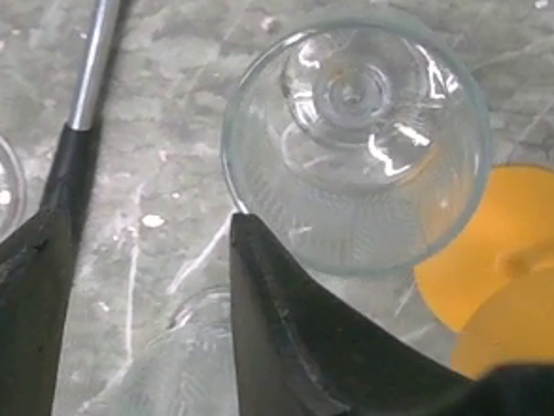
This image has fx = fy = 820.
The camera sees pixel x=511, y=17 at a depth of 30.7 cm.
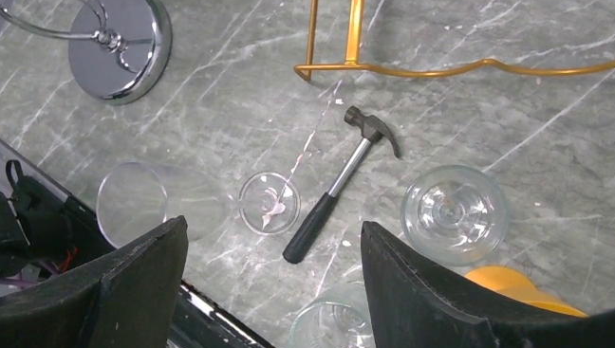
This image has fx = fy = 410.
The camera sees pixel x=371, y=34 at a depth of 41.5 cm.
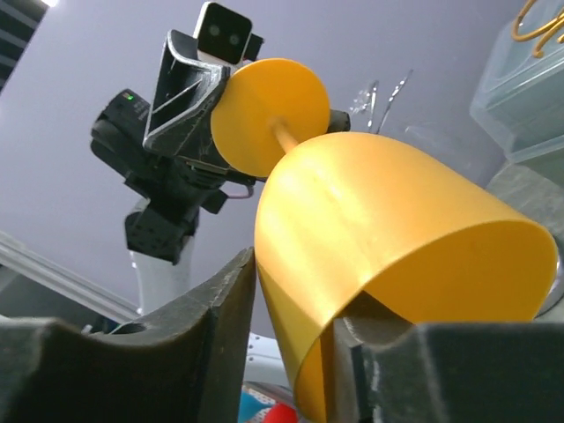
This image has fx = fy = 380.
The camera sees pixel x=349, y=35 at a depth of 71.0 cm.
